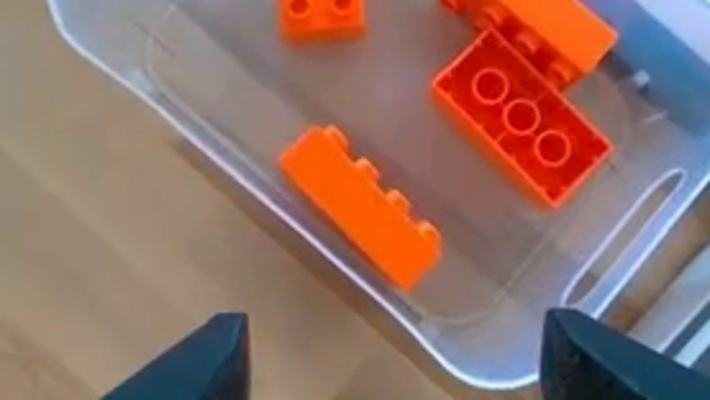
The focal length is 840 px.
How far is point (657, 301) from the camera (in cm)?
32.7
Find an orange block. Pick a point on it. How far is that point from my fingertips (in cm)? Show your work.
Where the fingertips would meet: at (406, 345), depth ≈ 10.9 cm
Orange block: at (370, 211), depth ≈ 29.4 cm
Ahead = object depth - fingertip depth = 29.4 - 10.9 = 18.5 cm
Right of the fingertips ≈ 0.5 cm
Down from the fingertips ≈ -1.6 cm
Straight-line distance = sqrt(ahead^2 + right^2 + down^2) = sqrt(18.5^2 + 0.5^2 + (-1.6)^2) = 18.6 cm
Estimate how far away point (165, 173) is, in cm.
33.3
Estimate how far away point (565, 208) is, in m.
0.333
